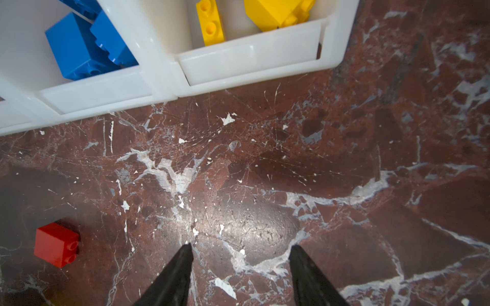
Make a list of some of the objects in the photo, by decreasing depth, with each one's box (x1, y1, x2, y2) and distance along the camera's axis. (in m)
red toy block: [34, 223, 79, 268], 0.189 m
blue toy block: [45, 13, 120, 80], 0.140 m
blue toy block: [90, 10, 138, 67], 0.135 m
yellow toy block: [196, 0, 226, 46], 0.131 m
white plastic bin: [100, 0, 358, 96], 0.114 m

